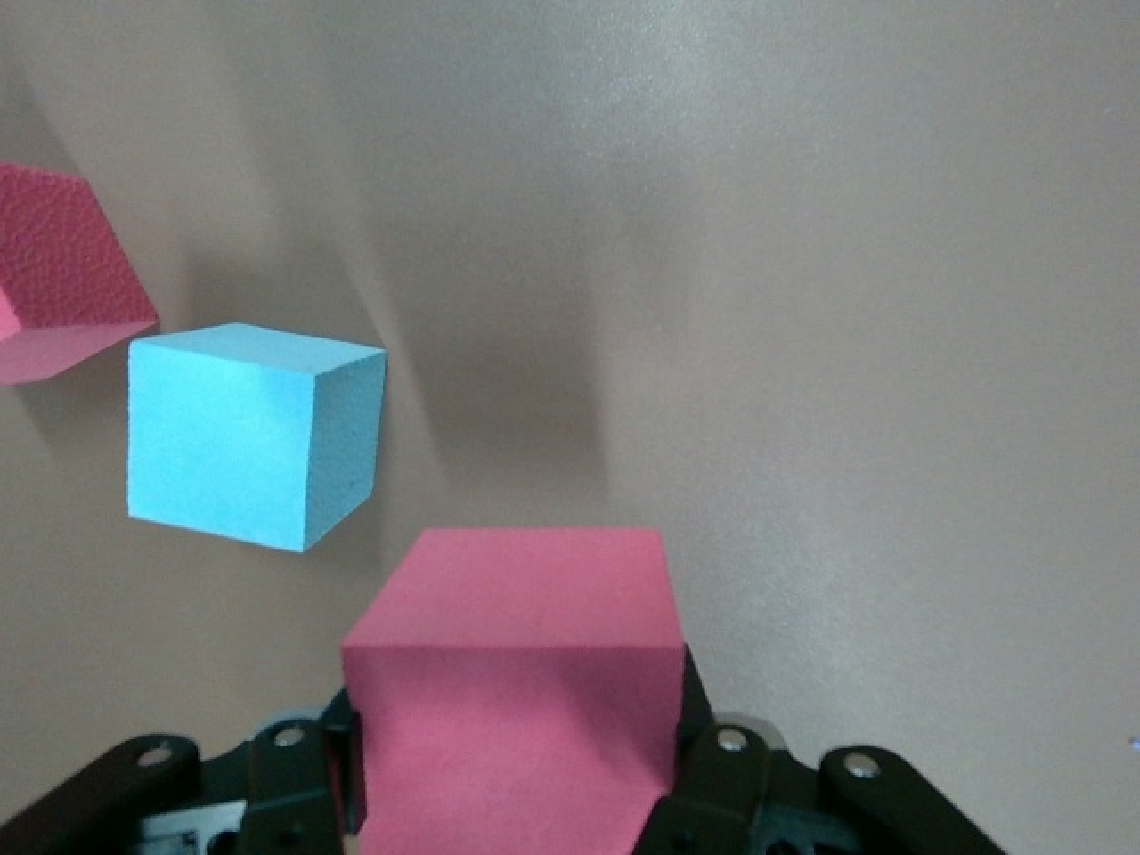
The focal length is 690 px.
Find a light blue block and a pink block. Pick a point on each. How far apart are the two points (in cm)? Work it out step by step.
Light blue block: at (255, 423), depth ≈ 21.3 cm
Pink block: at (517, 658), depth ≈ 12.1 cm
Gap in the image plane ≈ 9.9 cm
Depth gap = 21.3 - 12.1 = 9.2 cm
Total distance = sqrt(gap in the image plane^2 + depth gap^2) = sqrt(9.9^2 + 9.2^2) = 13.5 cm
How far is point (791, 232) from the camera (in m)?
0.24
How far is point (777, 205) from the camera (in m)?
0.24
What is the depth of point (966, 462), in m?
0.25
